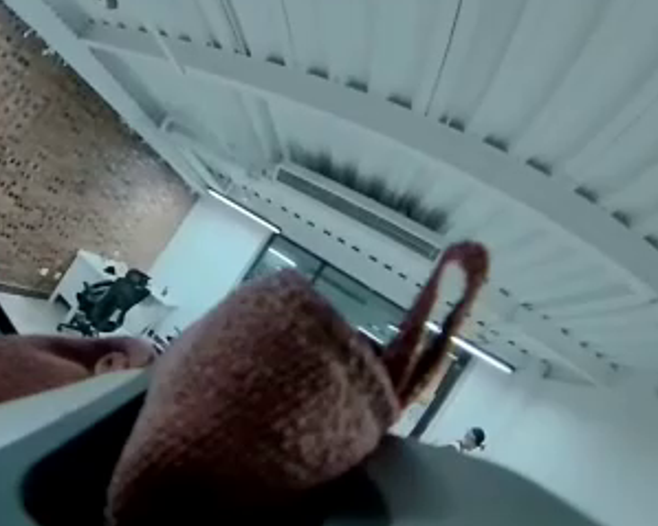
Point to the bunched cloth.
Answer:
(256, 399)

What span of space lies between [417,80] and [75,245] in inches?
148.13

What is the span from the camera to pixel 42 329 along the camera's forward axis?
8.576 ft

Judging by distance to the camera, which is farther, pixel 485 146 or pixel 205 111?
pixel 205 111

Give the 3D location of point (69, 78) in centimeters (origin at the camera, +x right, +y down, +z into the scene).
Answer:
(-211.3, -162.0, 196.8)

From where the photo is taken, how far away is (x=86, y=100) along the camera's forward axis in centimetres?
225.8

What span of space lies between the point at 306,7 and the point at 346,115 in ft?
1.84

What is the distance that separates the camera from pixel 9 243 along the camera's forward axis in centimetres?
220.8

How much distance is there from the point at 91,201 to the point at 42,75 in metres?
1.59

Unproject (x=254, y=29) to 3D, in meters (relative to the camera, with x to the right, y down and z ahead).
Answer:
(-0.297, -1.212, 1.480)

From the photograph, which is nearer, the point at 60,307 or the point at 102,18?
the point at 102,18

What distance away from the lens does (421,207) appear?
2.61 metres

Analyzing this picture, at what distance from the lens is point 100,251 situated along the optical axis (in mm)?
3562

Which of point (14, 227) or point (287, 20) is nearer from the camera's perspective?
point (287, 20)

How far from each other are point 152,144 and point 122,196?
777 millimetres

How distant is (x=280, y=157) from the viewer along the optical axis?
3.03 metres

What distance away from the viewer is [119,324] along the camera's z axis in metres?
3.12

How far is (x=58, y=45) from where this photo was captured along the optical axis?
1693mm
